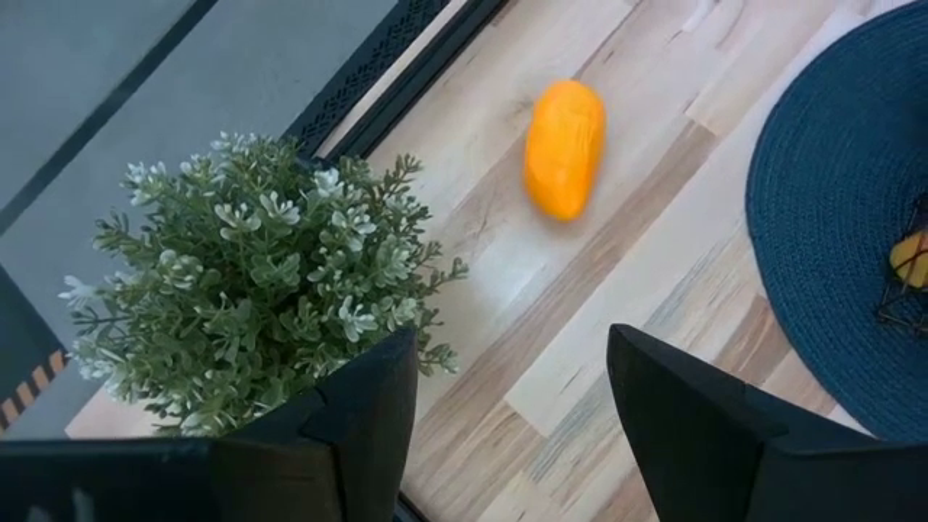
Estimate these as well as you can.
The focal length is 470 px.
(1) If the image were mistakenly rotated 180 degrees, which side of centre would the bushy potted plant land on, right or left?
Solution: right
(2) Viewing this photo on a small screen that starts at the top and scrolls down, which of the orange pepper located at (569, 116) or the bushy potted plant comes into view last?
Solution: the bushy potted plant
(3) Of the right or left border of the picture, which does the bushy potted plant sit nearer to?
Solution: left
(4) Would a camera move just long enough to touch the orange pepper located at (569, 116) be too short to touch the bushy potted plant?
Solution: no
